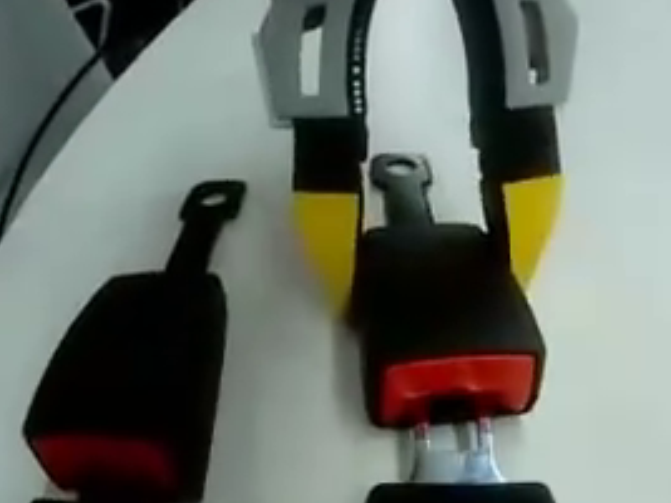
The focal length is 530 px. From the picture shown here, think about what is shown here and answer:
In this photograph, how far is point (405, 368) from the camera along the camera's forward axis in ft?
0.434

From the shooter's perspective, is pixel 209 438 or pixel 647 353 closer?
pixel 209 438

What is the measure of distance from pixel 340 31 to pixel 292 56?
14 millimetres

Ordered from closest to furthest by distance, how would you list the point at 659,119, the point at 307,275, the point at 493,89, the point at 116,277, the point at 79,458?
1. the point at 79,458
2. the point at 493,89
3. the point at 116,277
4. the point at 307,275
5. the point at 659,119

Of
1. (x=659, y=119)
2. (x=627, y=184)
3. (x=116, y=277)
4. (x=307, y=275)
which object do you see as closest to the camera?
(x=116, y=277)

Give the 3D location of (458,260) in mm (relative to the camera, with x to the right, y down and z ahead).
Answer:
(38, 2, 161)

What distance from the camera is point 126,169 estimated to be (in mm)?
272

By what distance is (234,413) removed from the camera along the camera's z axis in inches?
6.34

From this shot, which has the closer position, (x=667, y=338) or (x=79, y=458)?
(x=79, y=458)

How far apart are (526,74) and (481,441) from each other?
0.346 feet

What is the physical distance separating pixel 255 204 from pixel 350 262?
0.087 metres

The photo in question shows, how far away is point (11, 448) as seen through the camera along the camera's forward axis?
15.0 cm

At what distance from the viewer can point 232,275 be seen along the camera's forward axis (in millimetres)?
208

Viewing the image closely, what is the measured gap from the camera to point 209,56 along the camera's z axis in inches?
15.30

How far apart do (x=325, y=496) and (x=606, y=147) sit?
24.0 cm

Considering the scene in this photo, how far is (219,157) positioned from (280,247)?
81 mm

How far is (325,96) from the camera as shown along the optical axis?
0.477 ft

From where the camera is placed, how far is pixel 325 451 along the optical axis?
14.9 cm

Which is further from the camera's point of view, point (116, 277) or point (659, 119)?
point (659, 119)

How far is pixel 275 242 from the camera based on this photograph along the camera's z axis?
0.722ft

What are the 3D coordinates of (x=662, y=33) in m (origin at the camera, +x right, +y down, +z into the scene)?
(0.322, -0.245, 0.450)

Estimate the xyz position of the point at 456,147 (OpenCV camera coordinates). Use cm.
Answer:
(6.0, -5.5, 26.7)

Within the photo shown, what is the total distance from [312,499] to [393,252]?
0.261 ft
